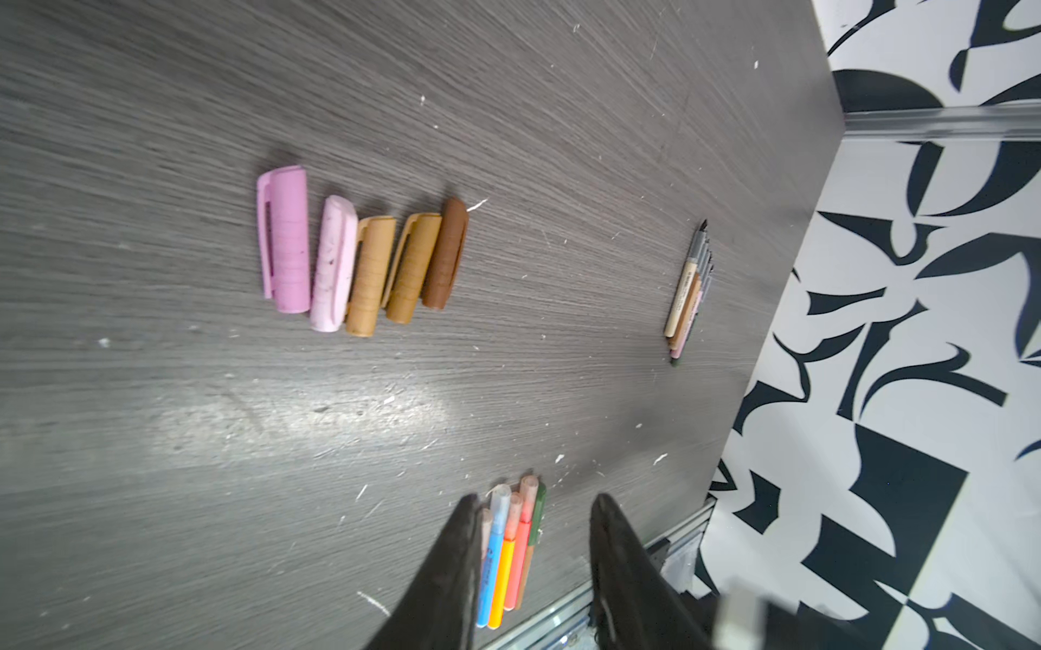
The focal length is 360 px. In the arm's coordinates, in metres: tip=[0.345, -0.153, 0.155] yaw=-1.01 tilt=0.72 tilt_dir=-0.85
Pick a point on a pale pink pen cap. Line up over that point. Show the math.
Pale pink pen cap: at (529, 483)
Spot straight below the gripper: (358, 339)
Gap right in the picture ≈ 0.115 m
Gap up in the picture ≈ -0.164 m
Picture right, in the arm's axes = (cos(yaw), sin(yaw)) = (cos(-1.01), sin(-1.01)) = (0.532, -0.847)
Picture up, in the arm's axes = (-sin(yaw), cos(yaw)) = (0.847, 0.532)
Move = gap right × picture right + gap up × picture up = 0.115 × (0.532, -0.847) + (-0.164) × (0.847, 0.532) = (-0.078, -0.185) m
New position = tip + move = (0.345, -0.153) + (-0.078, -0.185) = (0.267, -0.338) m
Length of the move = √((-0.078)² + (-0.185)²) = 0.201 m
Already lined up (within 0.02 m)? 0.201 ≥ 0.02, so no
